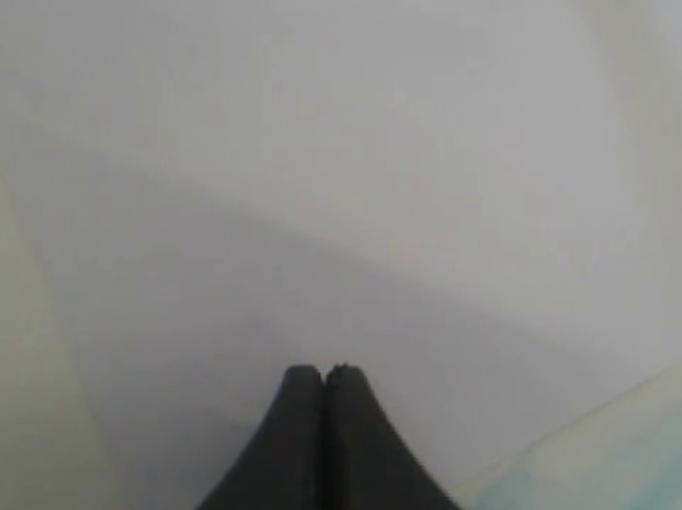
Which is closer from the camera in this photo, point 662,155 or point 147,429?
point 147,429

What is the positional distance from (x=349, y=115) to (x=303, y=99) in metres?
0.011

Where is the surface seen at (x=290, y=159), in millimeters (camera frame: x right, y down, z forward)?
(-11, -21, 150)

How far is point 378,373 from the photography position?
14.2cm

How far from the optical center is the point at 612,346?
15.8 centimetres

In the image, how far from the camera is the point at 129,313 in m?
0.132

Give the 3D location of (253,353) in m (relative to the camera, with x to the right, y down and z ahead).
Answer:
(-0.017, 0.019, 0.136)

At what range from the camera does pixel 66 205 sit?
134mm

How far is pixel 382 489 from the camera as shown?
8.1cm

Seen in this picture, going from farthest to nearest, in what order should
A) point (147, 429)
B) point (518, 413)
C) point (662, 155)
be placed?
point (662, 155)
point (518, 413)
point (147, 429)

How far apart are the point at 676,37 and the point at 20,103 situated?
163 millimetres

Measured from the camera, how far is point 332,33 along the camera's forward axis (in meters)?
0.161

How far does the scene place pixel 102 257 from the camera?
0.438 ft

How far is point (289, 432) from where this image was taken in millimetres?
93

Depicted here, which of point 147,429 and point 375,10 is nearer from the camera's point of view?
point 147,429

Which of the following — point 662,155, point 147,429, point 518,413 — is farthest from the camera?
point 662,155

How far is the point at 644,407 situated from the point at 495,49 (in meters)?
0.089

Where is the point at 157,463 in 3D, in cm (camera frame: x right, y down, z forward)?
(-3.3, 3.7, 12.6)

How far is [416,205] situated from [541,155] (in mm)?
35

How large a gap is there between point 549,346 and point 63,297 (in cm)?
10.0

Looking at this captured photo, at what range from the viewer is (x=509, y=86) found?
0.171 metres
